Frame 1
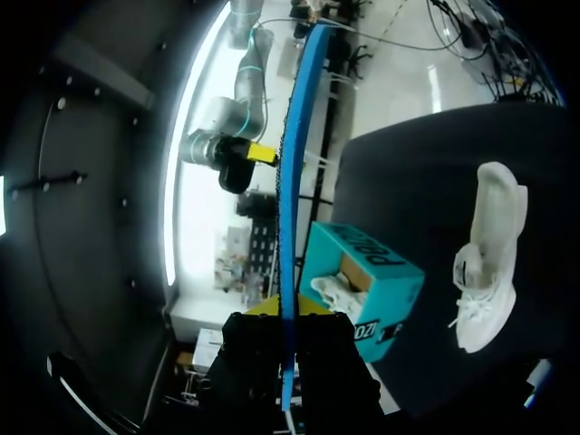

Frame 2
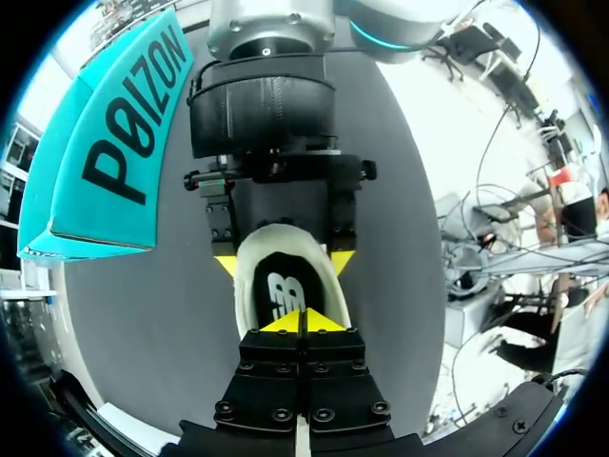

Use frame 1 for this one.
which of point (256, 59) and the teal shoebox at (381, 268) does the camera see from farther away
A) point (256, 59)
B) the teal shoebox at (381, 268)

A)

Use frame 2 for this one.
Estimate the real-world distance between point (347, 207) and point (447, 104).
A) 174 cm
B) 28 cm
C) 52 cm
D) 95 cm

A)

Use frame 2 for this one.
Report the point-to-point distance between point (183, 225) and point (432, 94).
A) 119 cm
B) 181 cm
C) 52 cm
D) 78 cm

B)

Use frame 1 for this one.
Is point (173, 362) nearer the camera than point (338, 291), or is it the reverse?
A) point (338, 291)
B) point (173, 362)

A)

